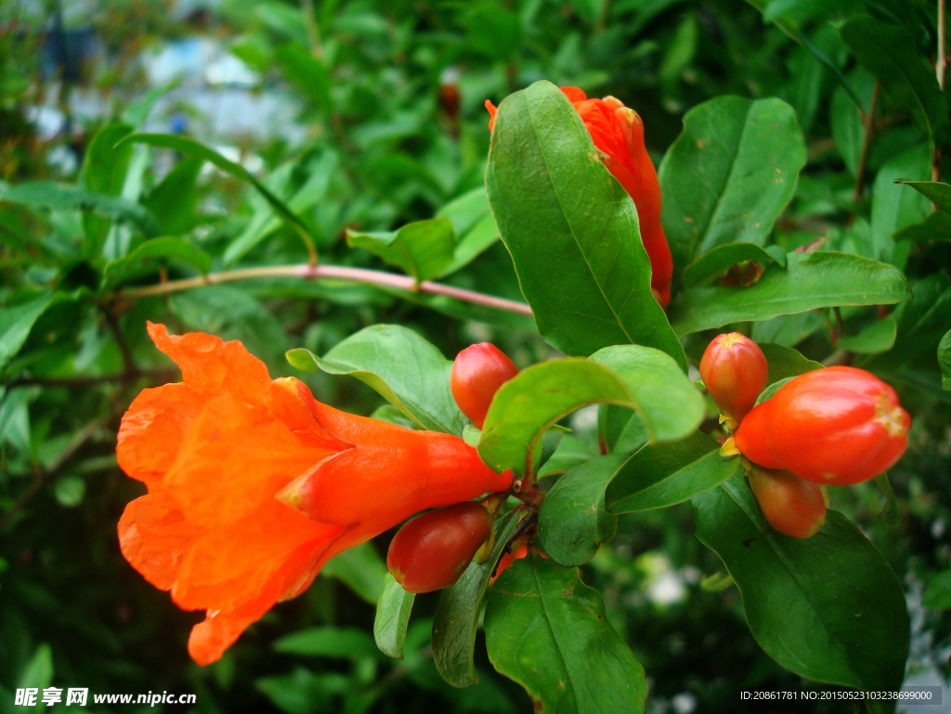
distance camera to the red flower bud at (628, 170): 4 in.
estimated depth of the flower trumpet tube at (244, 475): 3 in.
3D dist the flower trumpet tube at (244, 475) to the green leaf at (568, 231): 2 in.
measured depth of the green leaf at (568, 231): 4 in.
the flower trumpet tube at (244, 475) max extent: 2 in.
